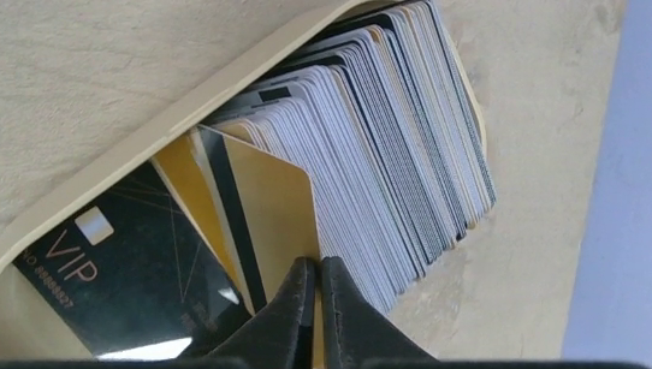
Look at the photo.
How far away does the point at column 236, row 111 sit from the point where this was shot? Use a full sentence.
In camera coordinates, the point at column 236, row 111 has a depth of 166 millimetres.
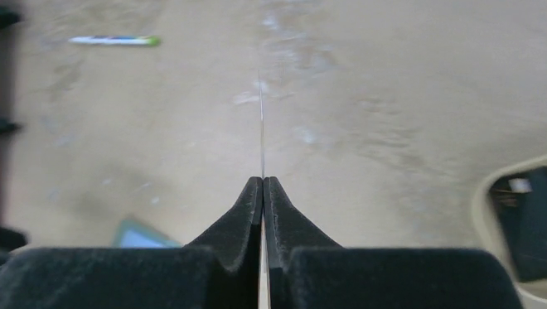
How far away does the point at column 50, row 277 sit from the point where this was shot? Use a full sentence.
In camera coordinates, the point at column 50, row 277 has a depth of 32 millimetres.
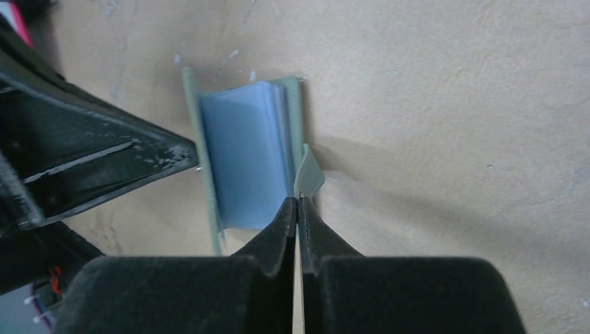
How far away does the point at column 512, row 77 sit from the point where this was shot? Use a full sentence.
In camera coordinates, the point at column 512, row 77 has a depth of 143 millimetres.
